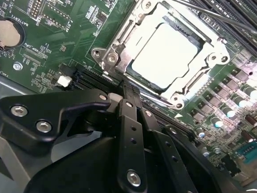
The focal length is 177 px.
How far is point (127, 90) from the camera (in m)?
0.146
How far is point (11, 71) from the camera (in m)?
0.156
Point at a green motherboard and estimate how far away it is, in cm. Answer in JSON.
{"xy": [74, 32], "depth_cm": 14.0}
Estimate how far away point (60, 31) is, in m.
0.139
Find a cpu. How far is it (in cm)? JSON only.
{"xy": [164, 56], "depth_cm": 14.2}
